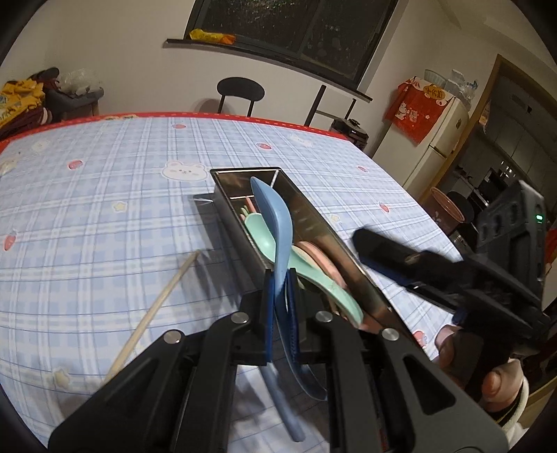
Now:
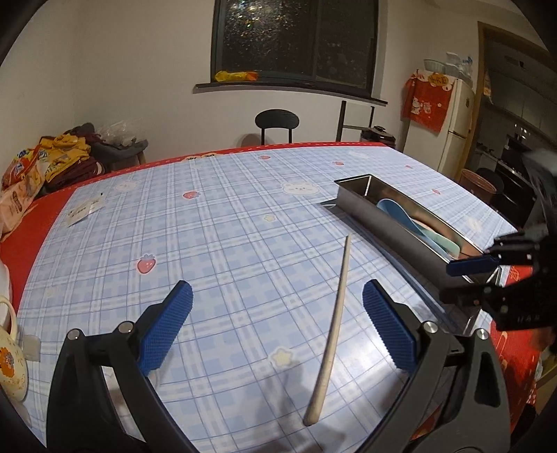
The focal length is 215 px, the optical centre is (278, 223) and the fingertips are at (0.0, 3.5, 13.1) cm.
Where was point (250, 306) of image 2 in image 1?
[52, 313]
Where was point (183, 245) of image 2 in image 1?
[37, 226]
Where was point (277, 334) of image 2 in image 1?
[63, 352]
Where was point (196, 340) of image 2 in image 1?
[15, 329]
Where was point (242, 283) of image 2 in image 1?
[55, 284]
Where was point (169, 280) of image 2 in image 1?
[15, 262]
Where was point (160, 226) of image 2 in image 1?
[33, 199]
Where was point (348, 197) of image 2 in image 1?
[219, 195]
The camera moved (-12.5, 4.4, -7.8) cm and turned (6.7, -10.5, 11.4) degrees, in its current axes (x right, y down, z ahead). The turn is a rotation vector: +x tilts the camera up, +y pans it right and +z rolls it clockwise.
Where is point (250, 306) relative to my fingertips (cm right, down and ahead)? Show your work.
In image 1: (52, 313)
Lens distortion: too large to triangulate
Depth by eye ≈ 18.4 cm
Right of the camera ≈ -2.5 cm
Down from the camera ≈ 7.5 cm
From the fingertips = (right, down, depth) - fingertips = (-2.5, 7.5, 18.4) - (0.0, 3.5, 13.1) = (-2.5, 4.0, 5.3) cm
Is that point where the fingertips would close? no
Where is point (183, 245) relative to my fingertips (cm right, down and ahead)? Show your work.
In image 1: (37, 226)
Lens distortion: too large to triangulate
Depth by eye ≈ 24.2 cm
Right of the camera ≈ -11.4 cm
Down from the camera ≈ 2.6 cm
From the fingertips = (right, down, depth) - fingertips = (-11.4, 2.6, 24.2) - (0.0, 3.5, 13.1) = (-11.4, -0.9, 11.1) cm
Is that point where the fingertips would close? no
